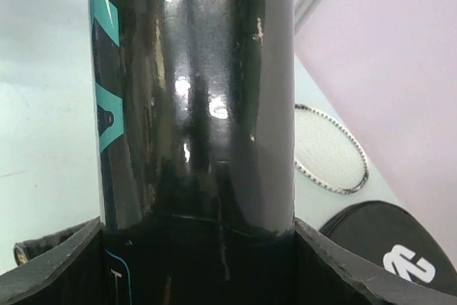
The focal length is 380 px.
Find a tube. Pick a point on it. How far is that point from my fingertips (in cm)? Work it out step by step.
Where the fingertips would meet: at (200, 225), depth ≈ 14.9 cm
Tube: at (192, 25), depth ≈ 9.5 cm
Forward = object depth − fingertip depth = 9.5 − 14.9 = -5.4 cm
Right of the fingertips ≈ -0.2 cm
Down from the fingertips ≈ -5.6 cm
Distance = √(forward² + right² + down²) = √((-5.4)² + (-0.2)² + (-5.6)²) = 7.8 cm
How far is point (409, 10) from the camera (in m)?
0.701
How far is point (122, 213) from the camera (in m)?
0.106
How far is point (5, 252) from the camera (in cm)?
30.7
